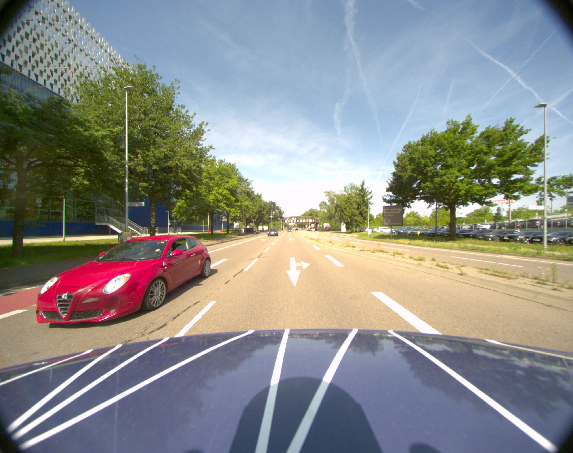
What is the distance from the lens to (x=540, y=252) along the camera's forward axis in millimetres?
11684

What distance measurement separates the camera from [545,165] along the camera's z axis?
14.0 m

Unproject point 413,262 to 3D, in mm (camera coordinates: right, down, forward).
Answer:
(5031, 1340, 8063)

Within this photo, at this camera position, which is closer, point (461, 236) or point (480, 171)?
point (480, 171)

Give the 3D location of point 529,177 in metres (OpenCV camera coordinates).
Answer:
(26.11, -5.50, 21.74)

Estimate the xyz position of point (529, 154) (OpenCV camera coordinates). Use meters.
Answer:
(23.59, -7.21, 19.60)

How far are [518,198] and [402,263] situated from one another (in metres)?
21.6

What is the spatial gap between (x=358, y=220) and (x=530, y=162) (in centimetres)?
3406

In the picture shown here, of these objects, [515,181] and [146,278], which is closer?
[146,278]

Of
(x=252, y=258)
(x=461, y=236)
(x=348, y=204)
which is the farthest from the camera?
(x=348, y=204)

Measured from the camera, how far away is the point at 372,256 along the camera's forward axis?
32.6 feet

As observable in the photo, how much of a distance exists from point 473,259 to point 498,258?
257 centimetres

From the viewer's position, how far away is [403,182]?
2306 cm

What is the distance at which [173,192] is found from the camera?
20096mm

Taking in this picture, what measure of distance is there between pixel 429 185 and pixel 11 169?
32.2 metres

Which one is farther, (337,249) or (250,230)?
(250,230)

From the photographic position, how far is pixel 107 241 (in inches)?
827

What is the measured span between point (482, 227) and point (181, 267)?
2129 inches

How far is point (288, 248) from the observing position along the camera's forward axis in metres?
15.6

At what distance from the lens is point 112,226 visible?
28.8 meters

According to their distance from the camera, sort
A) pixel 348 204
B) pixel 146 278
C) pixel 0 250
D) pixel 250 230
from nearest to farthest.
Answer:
pixel 146 278
pixel 0 250
pixel 250 230
pixel 348 204

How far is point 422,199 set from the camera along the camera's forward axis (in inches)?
964

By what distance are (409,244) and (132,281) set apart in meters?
23.3
